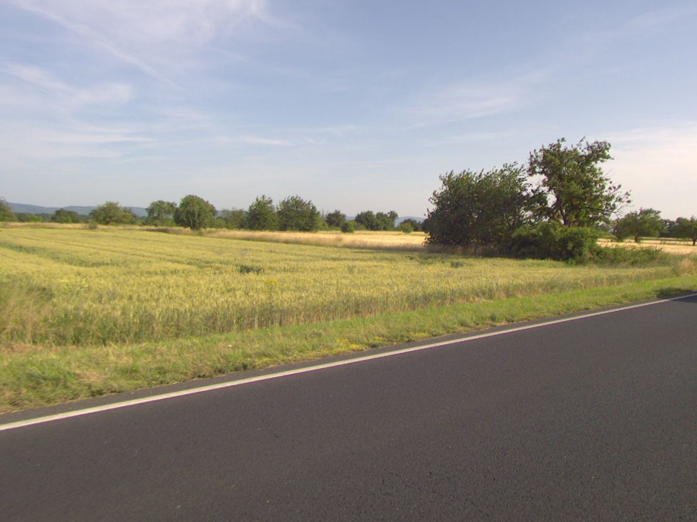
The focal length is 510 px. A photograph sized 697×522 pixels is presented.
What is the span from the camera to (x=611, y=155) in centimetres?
3656

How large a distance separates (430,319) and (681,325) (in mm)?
4489

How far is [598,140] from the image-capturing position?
1422 inches

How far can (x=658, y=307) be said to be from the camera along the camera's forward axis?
1196 cm

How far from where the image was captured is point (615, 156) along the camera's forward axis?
1432 inches

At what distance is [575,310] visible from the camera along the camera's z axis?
37.2 feet

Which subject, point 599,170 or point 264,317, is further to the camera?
point 599,170

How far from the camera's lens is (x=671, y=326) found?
9.30 metres

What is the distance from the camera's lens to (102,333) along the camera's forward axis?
28.7 feet

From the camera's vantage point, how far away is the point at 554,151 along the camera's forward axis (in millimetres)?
35113

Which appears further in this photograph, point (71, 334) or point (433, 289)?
point (433, 289)

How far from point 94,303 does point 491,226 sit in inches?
1352

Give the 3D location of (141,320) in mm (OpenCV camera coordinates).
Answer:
(-3787, 1054, 9419)

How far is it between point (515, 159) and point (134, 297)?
126ft

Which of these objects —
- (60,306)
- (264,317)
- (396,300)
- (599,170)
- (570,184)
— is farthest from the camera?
(599,170)

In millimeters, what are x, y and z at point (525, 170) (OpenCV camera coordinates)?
(14656, -7187, 42458)

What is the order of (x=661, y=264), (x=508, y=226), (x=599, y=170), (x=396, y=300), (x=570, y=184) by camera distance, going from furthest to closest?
(x=508, y=226) → (x=599, y=170) → (x=570, y=184) → (x=661, y=264) → (x=396, y=300)

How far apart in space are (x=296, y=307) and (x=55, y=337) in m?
4.72

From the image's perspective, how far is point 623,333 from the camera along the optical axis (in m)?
8.57

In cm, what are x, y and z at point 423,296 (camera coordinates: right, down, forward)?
(212, 97, 1454)

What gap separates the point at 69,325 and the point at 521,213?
40.0 metres

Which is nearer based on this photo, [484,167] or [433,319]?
[433,319]

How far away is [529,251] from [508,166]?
9.52 meters
